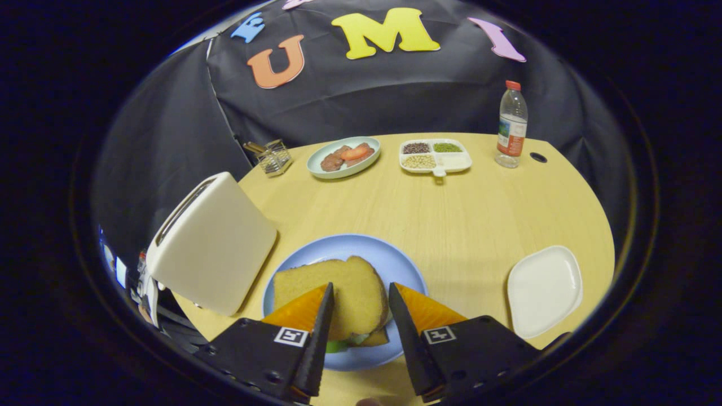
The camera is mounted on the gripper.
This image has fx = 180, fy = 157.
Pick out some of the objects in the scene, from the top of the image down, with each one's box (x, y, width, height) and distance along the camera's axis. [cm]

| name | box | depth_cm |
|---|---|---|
| white divided tray | [399, 139, 73, 38] | 35.3 |
| wire basket | [255, 139, 38, 38] | 48.8 |
| meat slice | [320, 145, 31, 27] | 45.9 |
| blue plate | [262, 234, 166, 137] | 20.7 |

